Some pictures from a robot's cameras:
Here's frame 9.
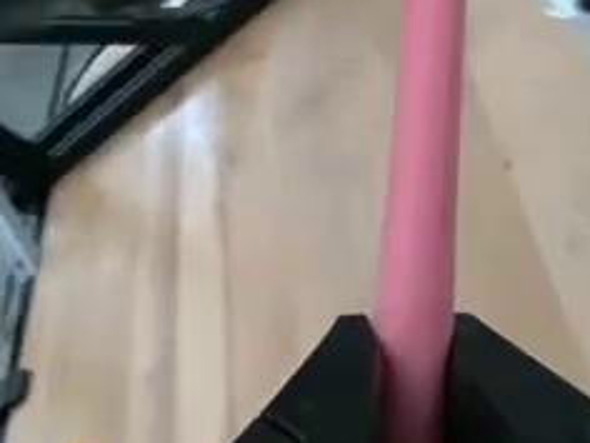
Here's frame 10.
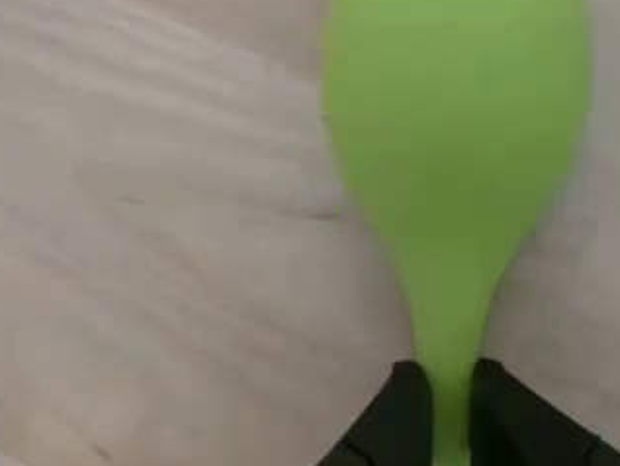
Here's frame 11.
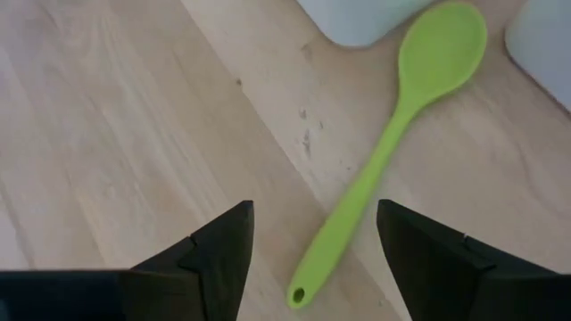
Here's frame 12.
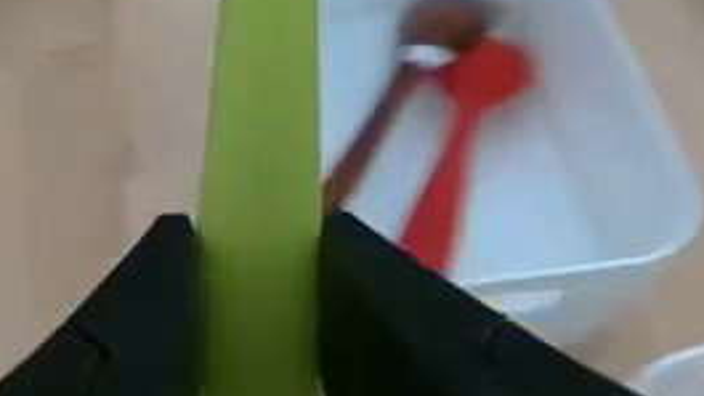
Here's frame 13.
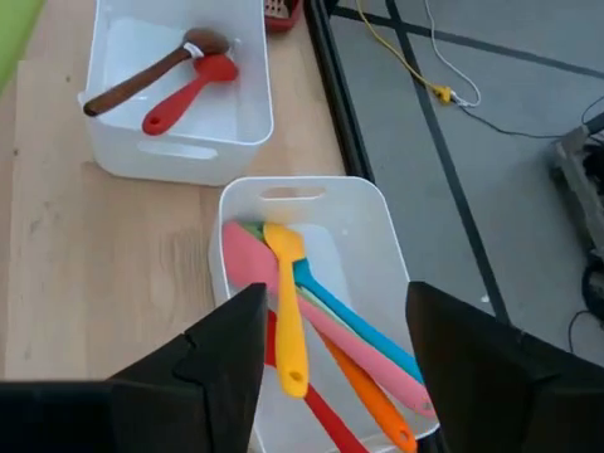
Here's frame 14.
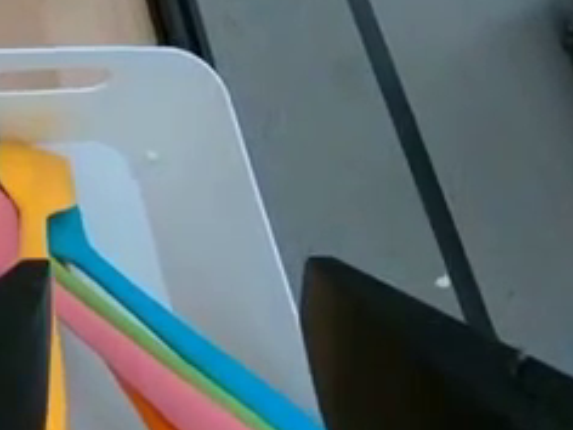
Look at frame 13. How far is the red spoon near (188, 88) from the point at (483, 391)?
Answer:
Around 32.0 centimeters, point to point.
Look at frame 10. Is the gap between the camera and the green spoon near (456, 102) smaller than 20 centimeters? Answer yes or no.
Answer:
yes
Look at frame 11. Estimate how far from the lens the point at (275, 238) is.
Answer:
Around 17.6 centimeters.
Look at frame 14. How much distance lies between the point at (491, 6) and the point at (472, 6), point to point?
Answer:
roughly 7.3 centimeters
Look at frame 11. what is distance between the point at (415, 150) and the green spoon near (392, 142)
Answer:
Around 1.7 centimeters, point to point.
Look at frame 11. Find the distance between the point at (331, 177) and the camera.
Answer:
Estimated at 17.7 centimeters.
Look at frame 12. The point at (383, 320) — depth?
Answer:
It's about 8.0 centimeters away.
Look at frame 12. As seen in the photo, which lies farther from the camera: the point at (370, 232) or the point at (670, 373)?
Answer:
That would be the point at (670, 373).
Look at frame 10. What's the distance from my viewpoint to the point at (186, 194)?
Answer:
12.7 centimeters, roughly.
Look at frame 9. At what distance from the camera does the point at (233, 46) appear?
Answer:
It's roughly 68.5 centimeters from the lens.
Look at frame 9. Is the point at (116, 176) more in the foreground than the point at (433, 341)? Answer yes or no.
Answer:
no
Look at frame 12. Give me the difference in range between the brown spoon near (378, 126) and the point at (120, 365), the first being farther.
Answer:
by 30.3 centimeters
